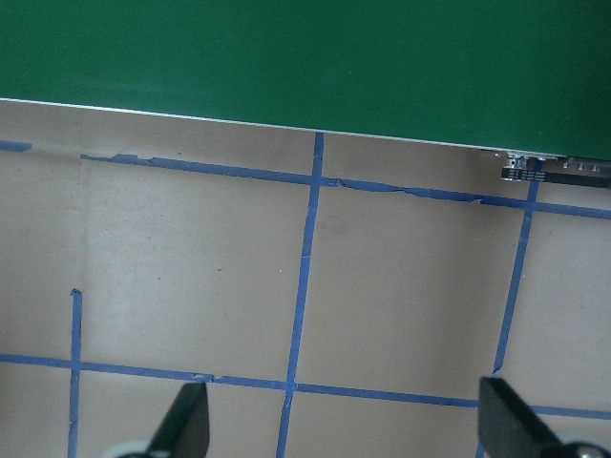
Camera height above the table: 482 millimetres
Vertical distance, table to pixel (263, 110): 75 millimetres
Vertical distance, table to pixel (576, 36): 73 millimetres
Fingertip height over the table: 333 millimetres
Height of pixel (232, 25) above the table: 71 millimetres
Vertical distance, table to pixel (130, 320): 0 millimetres
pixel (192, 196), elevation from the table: 0 millimetres
